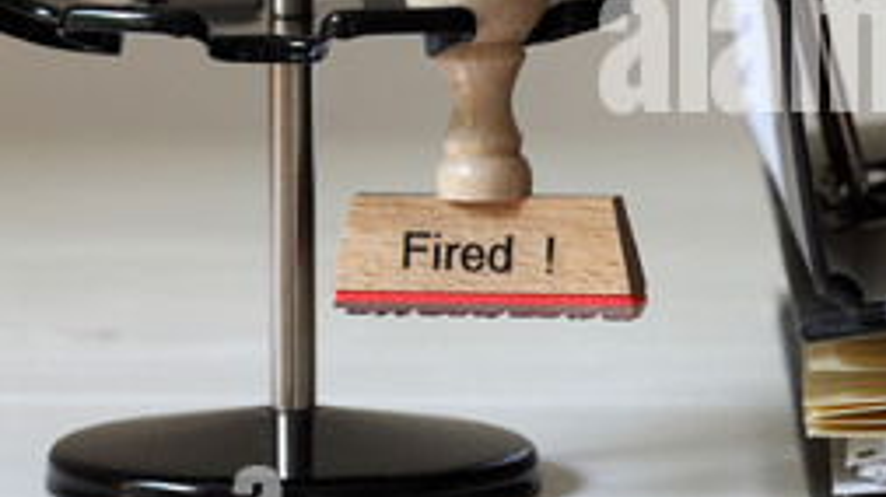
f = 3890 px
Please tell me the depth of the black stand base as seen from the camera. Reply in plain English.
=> From the look of it, the black stand base is 66.7 cm from the camera.
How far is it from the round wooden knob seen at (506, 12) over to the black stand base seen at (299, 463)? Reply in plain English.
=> The actual distance between the round wooden knob seen at (506, 12) and the black stand base seen at (299, 463) is close to 8.5 cm.
